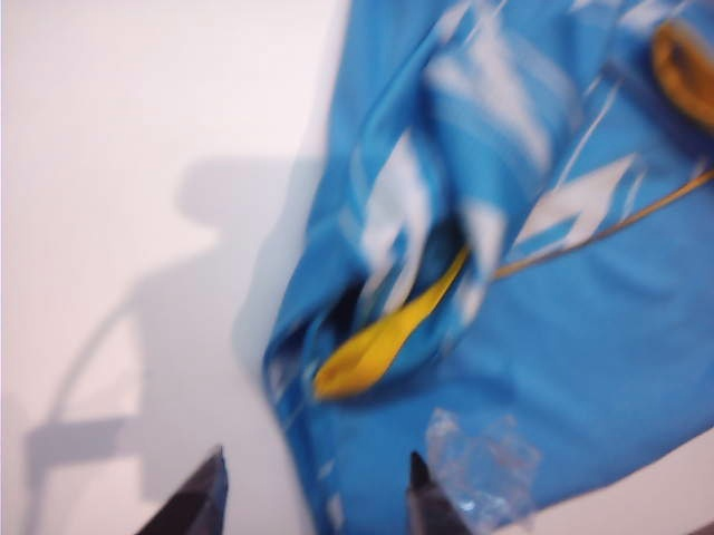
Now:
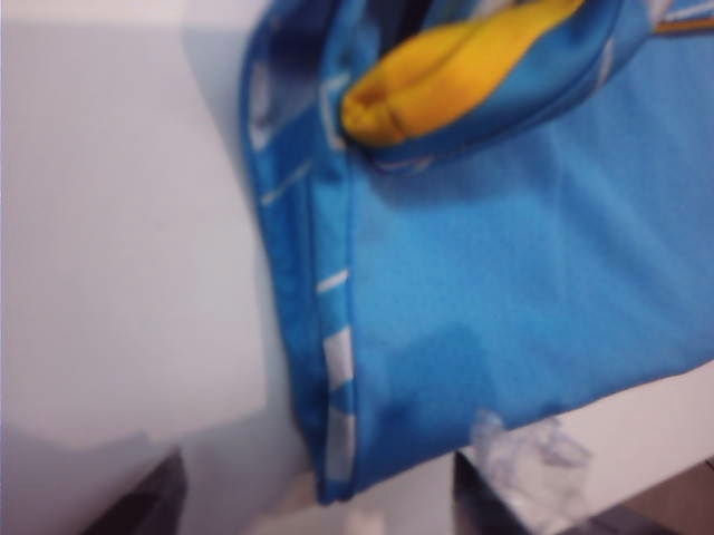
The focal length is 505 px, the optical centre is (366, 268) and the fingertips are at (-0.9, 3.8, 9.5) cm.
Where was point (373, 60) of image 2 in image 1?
[329, 353]
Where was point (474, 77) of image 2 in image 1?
[376, 362]
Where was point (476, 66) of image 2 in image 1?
[378, 356]
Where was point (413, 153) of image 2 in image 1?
[358, 394]
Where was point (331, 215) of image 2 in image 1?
[319, 434]
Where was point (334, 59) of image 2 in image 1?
[307, 355]
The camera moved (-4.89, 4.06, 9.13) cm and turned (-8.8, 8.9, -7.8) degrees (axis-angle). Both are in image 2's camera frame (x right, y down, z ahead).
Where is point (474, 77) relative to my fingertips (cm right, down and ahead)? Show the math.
Match in image 1: (376, 362)
Lens distortion: small
With the camera's turn undone = (376, 362) rotated by (8.8, -8.9, 7.8) degrees = (290, 279)
Parallax in y = 279 − 77 = 202 px
Pixels from centre = 279 − 268 = 11 px
Depth = (focal length × move down − pixels from centre × move ahead) ÷ parallax = (505 × 4.06 − 11 × 9.13) ÷ 202 = (2050.3 − 100.43) ÷ 202 = 1949.87 ÷ 202 = 9.7 cm
Right of the camera = (x − centre x) × depth ÷ focal length = (474 − 366) × 9.7 ÷ 505 = 2.1 cm
Down from the camera = (y − centre y) × depth ÷ focal length = (77 − 268) × 9.7 ÷ 505 = -3.7 cm
Offset = (right, down, depth) − fingertips = (2.1, -3.7, 9.7) − (-0.9, 3.8, 9.5) = (3.0, -7.5, 0.2) cm
Between the fingers? no
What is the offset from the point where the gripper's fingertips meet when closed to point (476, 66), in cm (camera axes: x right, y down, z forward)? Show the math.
Match in image 1: (378, 356)
Lens distortion: small
With the camera's turn undone = (378, 356) rotated by (8.8, -8.9, 7.8) degrees = (293, 274)
Parallax in y = 274 − 66 = 208 px
Pixels from centre = 274 − 268 = 6 px
Depth = (focal length × move down − pixels from centre × move ahead) ÷ parallax = (505 × 4.06 − 6 × 9.13) ÷ 208 = (2050.3 − 54.78) ÷ 208 = 1995.52 ÷ 208 = 9.6 cm
Right of the camera = (x − centre x) × depth ÷ focal length = (476 − 366) × 9.6 ÷ 505 = 2.1 cm
Down from the camera = (y − centre y) × depth ÷ focal length = (66 − 268) × 9.6 ÷ 505 = -3.8 cm
Offset = (right, down, depth) − fingertips = (2.1, -3.8, 9.6) − (-0.9, 3.8, 9.5) = (3.0, -7.6, 0.1) cm
Between the fingers? no
